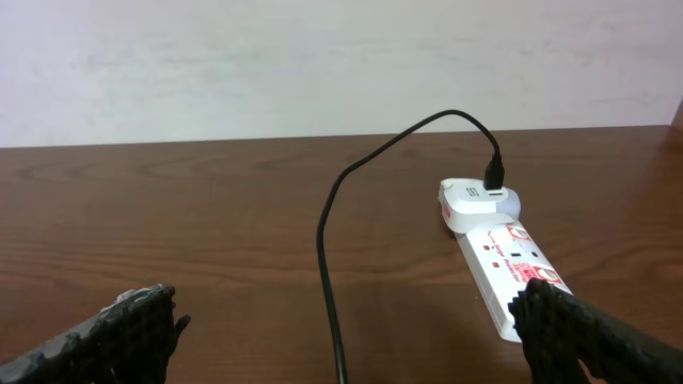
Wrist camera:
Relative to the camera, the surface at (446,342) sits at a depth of 26.0 cm.
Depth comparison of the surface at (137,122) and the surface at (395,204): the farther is the surface at (137,122).
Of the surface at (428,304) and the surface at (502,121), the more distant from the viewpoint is the surface at (502,121).
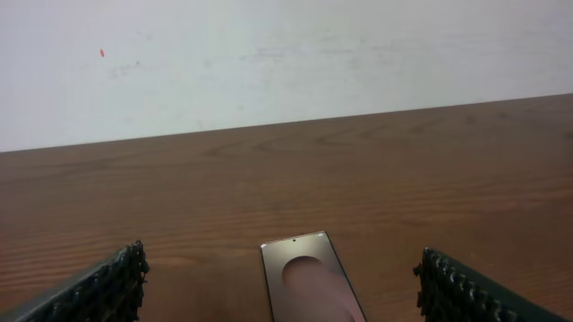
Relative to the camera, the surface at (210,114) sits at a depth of 59.6 cm.
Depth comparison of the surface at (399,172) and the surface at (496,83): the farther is the surface at (496,83).
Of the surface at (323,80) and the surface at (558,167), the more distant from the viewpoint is the surface at (323,80).
